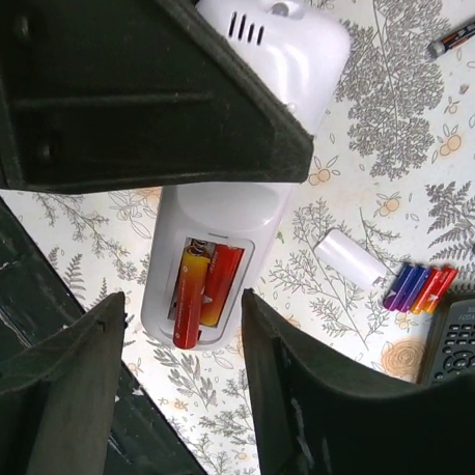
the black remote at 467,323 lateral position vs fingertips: right: 23.0 centimeters
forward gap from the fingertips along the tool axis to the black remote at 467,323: 8.5 centimeters
